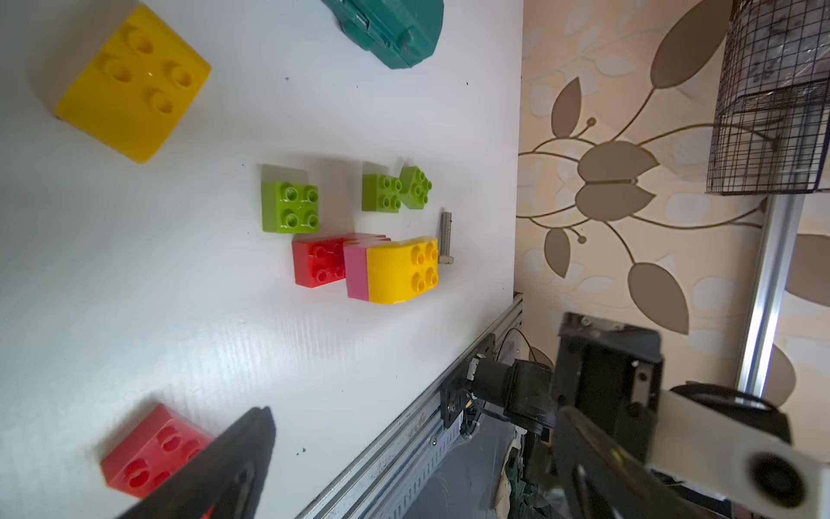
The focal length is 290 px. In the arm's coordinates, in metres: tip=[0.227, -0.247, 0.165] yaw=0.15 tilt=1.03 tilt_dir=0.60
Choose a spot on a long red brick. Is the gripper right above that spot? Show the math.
Long red brick: pixel (152, 449)
Spot straight below the gripper: (213, 334)
Offset right in the image ≈ -0.036 m
Offset up in the image ≈ -0.042 m
Image right, in the arm's axes = (cos(yaw), sin(yaw)) = (cos(0.15), sin(0.15)) = (0.989, 0.149)
Image up, in the arm's axes = (-sin(yaw), cos(yaw)) = (-0.149, 0.989)
Move = offset right × image right + offset up × image up = -0.036 × (0.989, 0.149) + (-0.042) × (-0.149, 0.989) = (-0.029, -0.047) m
New position = tip + move = (0.227, -0.247) + (-0.029, -0.047) = (0.198, -0.294) m
Distance to move = √((-0.029)² + (-0.047)²) = 0.055 m
Lined up (within 0.02 m)? 0.055 ≥ 0.02, so no
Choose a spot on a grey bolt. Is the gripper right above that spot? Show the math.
Grey bolt: pixel (445, 238)
Spot straight below the gripper: (213, 334)
Offset right in the image ≈ 0.261 m
Offset up in the image ≈ 0.050 m
Image right, in the arm's axes = (cos(yaw), sin(yaw)) = (cos(0.15), sin(0.15)) = (0.989, 0.149)
Image up, in the arm's axes = (-sin(yaw), cos(yaw)) = (-0.149, 0.989)
Move = offset right × image right + offset up × image up = 0.261 × (0.989, 0.149) + 0.050 × (-0.149, 0.989) = (0.251, 0.088) m
New position = tip + move = (0.227, -0.247) + (0.251, 0.088) = (0.478, -0.159) m
Distance to move = √(0.251² + 0.088²) = 0.266 m
Lined up (within 0.02 m)? 0.266 ≥ 0.02, so no
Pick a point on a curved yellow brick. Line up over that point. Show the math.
Curved yellow brick: pixel (132, 83)
Spot straight below the gripper: (213, 334)
Offset right in the image ≈ -0.033 m
Offset up in the image ≈ 0.120 m
Image right, in the arm's axes = (cos(yaw), sin(yaw)) = (cos(0.15), sin(0.15)) = (0.989, 0.149)
Image up, in the arm's axes = (-sin(yaw), cos(yaw)) = (-0.149, 0.989)
Move = offset right × image right + offset up × image up = -0.033 × (0.989, 0.149) + 0.120 × (-0.149, 0.989) = (-0.051, 0.114) m
New position = tip + move = (0.227, -0.247) + (-0.051, 0.114) = (0.176, -0.133) m
Distance to move = √((-0.051)² + 0.114²) = 0.125 m
Already lined up (within 0.02 m)? 0.125 ≥ 0.02, so no
